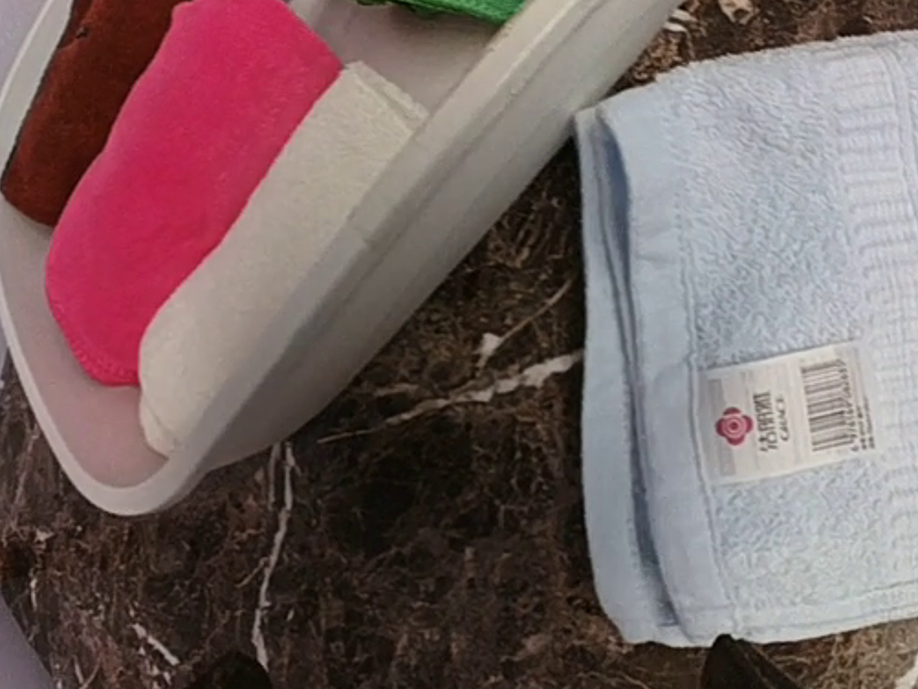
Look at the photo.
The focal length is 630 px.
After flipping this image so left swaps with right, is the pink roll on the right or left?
right
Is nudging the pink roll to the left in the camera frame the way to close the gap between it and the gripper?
no
